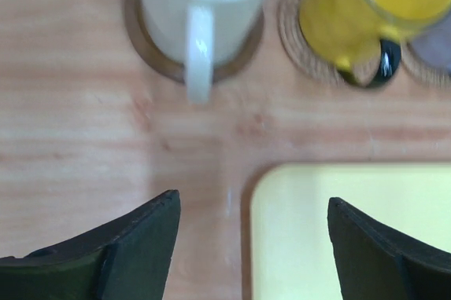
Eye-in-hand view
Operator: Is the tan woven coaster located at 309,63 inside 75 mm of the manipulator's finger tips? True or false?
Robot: False
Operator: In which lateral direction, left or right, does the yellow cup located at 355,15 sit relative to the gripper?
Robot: Right
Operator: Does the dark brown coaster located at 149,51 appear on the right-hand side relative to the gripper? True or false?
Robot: False
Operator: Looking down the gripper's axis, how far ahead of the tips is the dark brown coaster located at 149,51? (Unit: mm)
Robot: 133 mm
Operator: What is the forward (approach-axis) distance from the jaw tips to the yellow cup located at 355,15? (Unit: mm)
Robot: 120 mm
